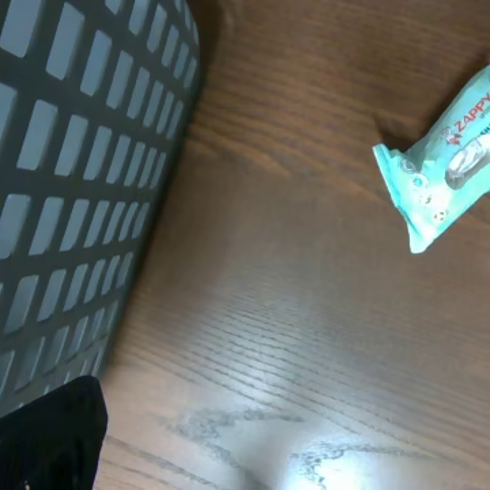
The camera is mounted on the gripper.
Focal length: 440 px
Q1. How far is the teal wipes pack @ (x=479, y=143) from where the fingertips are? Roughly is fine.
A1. 25 cm

